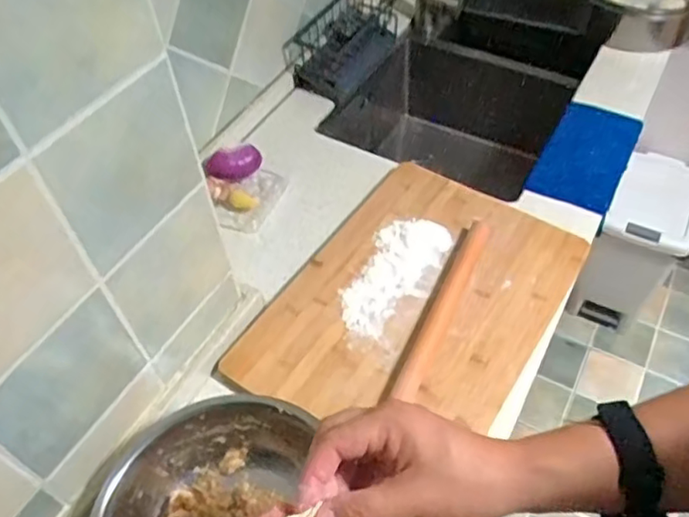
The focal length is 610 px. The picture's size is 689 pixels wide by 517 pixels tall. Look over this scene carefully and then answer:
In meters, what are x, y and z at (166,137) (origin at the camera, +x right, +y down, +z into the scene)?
(-0.158, -0.107, 0.553)

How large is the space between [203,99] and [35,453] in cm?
59.2

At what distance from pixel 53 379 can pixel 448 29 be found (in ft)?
3.337

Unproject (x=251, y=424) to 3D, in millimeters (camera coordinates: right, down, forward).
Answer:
(-102, 182, 676)

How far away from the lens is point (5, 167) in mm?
436

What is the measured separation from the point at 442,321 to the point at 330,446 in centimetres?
41.5

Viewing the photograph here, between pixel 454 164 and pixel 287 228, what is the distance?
546 millimetres

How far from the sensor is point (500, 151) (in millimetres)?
1271

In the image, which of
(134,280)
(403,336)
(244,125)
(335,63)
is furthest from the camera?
(335,63)

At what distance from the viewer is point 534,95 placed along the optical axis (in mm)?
1233

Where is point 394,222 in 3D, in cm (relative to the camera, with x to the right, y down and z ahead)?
(7.3, -5.2, 89.2)

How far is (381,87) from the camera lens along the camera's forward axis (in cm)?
129.8

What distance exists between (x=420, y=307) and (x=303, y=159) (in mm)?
351

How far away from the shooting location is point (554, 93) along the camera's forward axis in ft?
3.978

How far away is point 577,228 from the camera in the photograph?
0.941 m

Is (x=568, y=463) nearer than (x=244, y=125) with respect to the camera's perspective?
Yes

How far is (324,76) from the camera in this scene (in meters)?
1.164

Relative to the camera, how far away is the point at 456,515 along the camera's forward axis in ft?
1.236

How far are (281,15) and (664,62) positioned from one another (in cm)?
77.2

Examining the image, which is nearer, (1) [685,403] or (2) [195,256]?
(1) [685,403]

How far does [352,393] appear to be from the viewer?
740 mm

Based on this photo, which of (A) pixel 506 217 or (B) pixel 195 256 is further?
(A) pixel 506 217

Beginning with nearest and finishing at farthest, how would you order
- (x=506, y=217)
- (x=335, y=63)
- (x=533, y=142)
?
(x=506, y=217) → (x=335, y=63) → (x=533, y=142)
